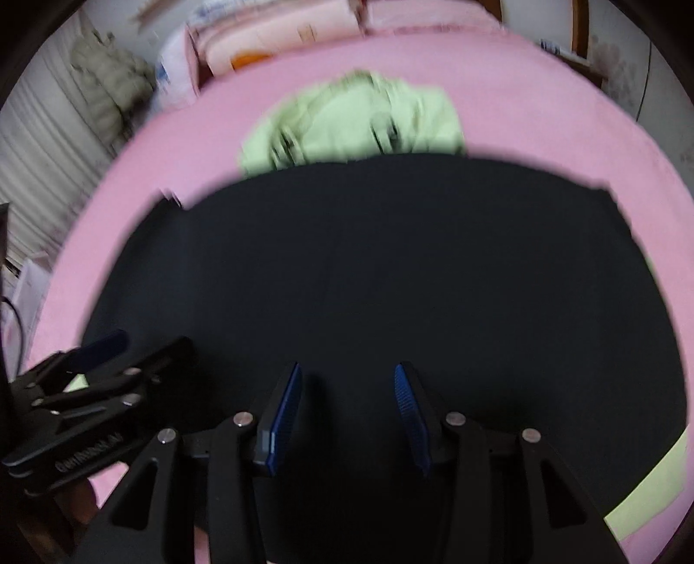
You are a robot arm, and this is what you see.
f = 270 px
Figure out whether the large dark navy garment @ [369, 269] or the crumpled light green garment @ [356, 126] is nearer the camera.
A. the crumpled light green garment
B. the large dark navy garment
B

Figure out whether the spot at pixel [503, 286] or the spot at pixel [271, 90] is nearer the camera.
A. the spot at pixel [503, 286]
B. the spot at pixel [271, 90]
A

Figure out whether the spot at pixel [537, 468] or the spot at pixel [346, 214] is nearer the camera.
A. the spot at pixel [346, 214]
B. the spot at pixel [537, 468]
B

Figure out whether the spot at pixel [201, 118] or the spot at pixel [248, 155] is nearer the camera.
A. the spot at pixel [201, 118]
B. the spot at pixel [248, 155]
B

